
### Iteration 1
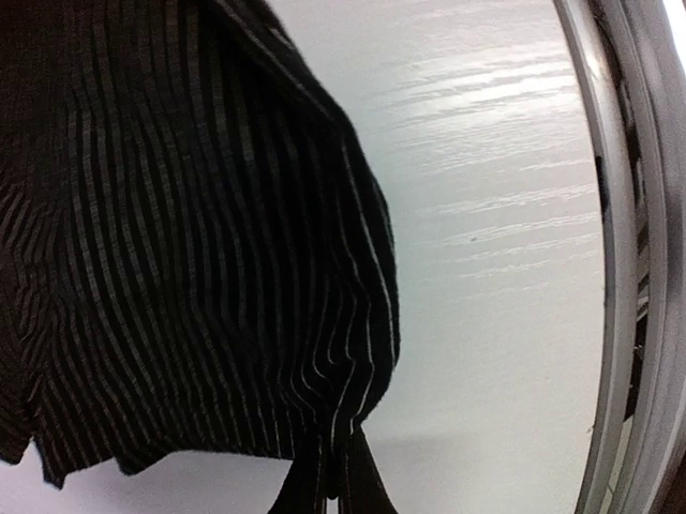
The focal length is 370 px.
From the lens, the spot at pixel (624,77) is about 7 cm away.
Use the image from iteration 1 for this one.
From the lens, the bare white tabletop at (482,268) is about 9 cm away.

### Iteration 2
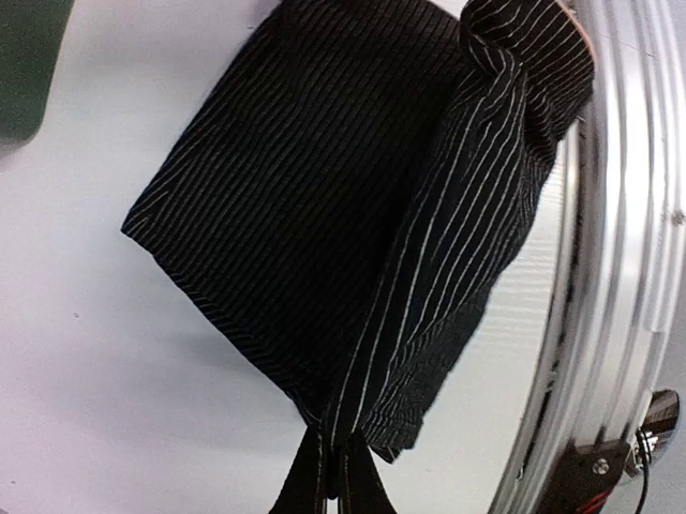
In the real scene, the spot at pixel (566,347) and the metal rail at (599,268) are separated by 6 cm, point to point.
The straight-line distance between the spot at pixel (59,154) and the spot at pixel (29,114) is 4 cm.
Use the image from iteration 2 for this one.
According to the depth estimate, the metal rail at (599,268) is 20 cm from the camera.
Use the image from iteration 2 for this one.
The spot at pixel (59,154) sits 21 cm from the camera.
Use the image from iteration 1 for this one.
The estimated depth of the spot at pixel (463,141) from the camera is 8 cm.
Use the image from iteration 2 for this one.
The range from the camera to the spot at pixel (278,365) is 22 cm.
